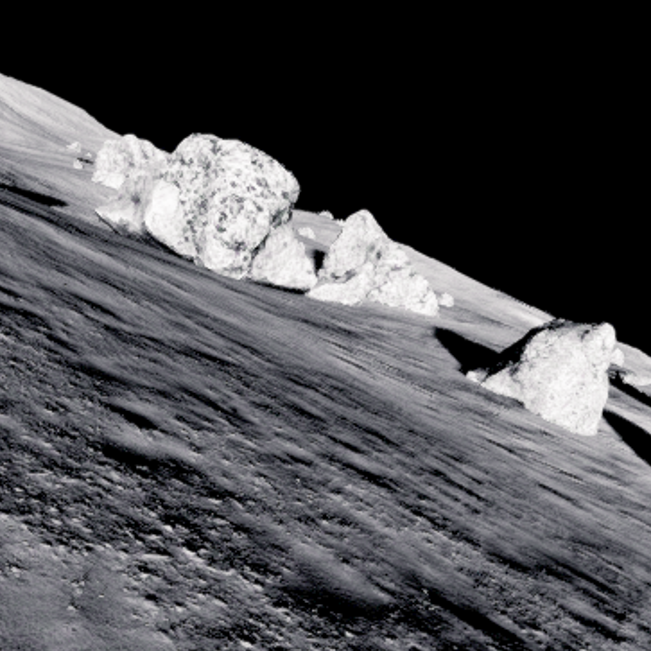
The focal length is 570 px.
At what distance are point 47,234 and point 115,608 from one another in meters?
16.1

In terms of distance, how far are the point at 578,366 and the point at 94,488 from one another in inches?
946

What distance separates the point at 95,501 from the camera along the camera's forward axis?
402 cm

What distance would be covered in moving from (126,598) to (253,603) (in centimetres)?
94

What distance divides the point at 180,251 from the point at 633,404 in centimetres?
2903

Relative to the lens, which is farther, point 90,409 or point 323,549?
point 90,409

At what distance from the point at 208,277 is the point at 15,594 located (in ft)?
83.6

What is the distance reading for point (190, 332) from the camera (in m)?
12.2

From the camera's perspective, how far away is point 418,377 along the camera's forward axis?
23.0m

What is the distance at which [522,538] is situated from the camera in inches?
349

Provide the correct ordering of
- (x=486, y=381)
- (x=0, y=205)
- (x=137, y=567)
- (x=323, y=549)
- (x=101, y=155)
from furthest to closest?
1. (x=101, y=155)
2. (x=486, y=381)
3. (x=0, y=205)
4. (x=323, y=549)
5. (x=137, y=567)

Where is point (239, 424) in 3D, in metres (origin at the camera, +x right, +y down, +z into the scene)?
(-1.17, 1.34, 7.58)

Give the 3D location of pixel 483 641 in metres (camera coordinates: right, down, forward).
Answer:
(1.36, 2.76, 4.90)

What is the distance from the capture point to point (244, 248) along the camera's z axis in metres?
32.9

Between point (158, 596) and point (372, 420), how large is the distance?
9212mm

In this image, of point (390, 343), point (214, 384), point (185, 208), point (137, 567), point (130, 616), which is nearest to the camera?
point (130, 616)

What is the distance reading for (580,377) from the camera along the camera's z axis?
24.9 meters

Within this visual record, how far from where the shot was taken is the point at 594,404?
2509 centimetres

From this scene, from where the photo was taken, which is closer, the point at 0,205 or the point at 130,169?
the point at 0,205

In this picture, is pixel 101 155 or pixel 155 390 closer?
pixel 155 390

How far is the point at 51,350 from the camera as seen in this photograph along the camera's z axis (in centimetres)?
682

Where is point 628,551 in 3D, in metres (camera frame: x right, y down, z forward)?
(5.95, 4.50, 11.48)

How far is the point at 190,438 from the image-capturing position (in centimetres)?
622
